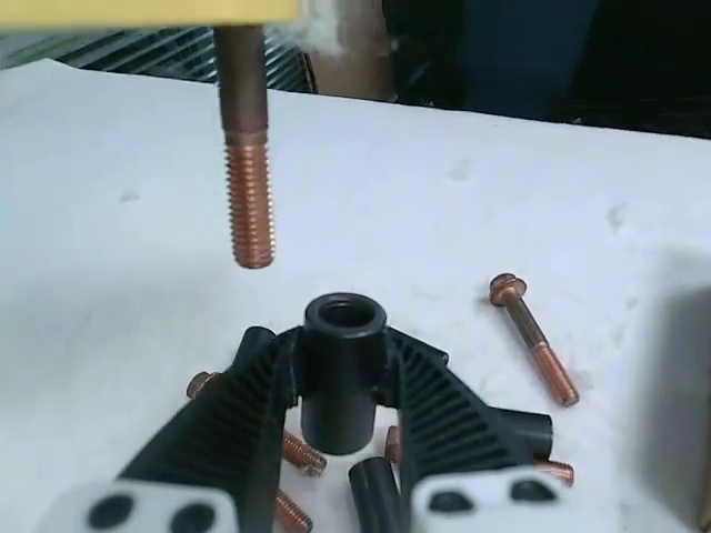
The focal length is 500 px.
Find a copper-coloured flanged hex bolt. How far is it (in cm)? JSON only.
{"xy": [507, 288], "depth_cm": 25.1}
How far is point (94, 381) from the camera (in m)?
0.250
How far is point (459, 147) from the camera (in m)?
0.395
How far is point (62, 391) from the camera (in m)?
0.247
